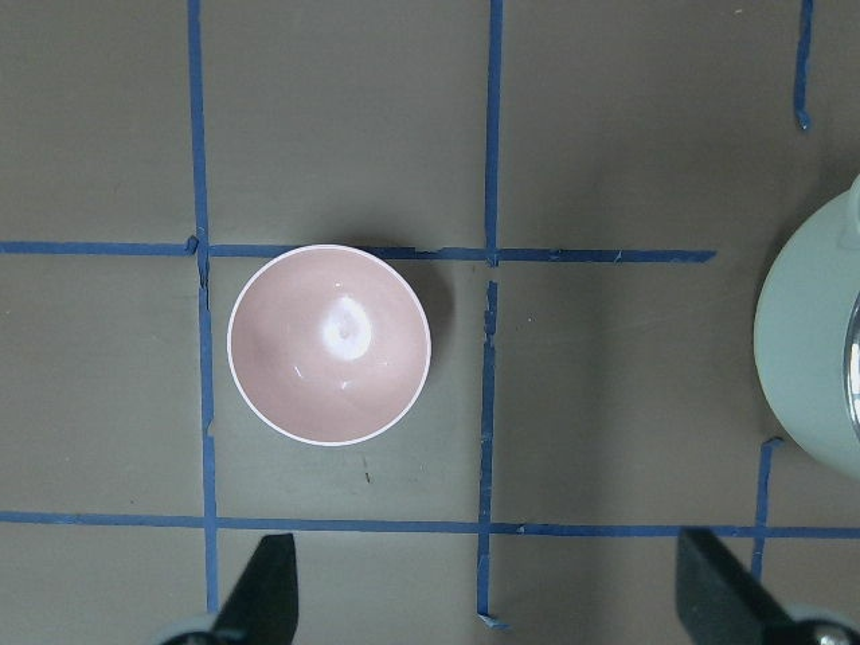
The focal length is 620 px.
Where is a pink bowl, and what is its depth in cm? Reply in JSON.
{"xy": [327, 332], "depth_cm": 51.9}
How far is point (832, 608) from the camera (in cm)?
55.0
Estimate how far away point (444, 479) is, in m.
0.540
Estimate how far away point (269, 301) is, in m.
0.492
